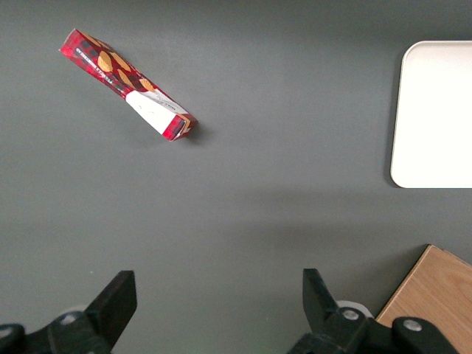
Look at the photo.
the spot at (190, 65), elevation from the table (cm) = 0.0
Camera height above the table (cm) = 55.1
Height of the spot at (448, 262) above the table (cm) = 6.6
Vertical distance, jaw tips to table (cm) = 40.2
